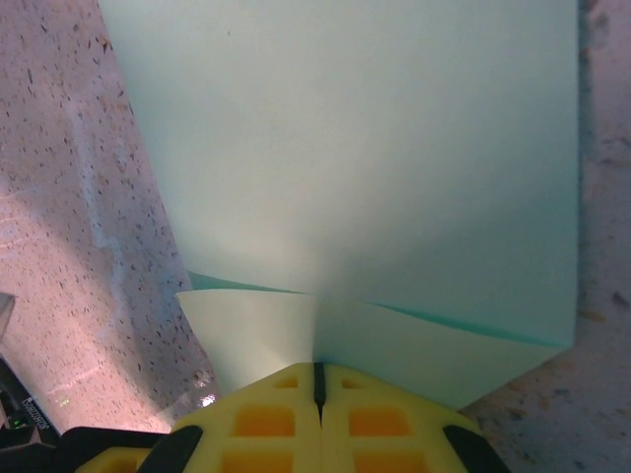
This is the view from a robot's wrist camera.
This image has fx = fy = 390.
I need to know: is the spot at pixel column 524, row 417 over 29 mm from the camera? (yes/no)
Yes.
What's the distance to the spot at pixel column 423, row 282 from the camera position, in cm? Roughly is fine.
Around 7 cm.
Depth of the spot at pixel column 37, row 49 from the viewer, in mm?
Around 137 mm.
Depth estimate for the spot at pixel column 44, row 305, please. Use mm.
Around 235 mm.
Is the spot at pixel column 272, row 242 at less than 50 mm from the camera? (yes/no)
No.
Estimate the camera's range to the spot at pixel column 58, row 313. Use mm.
Around 222 mm.
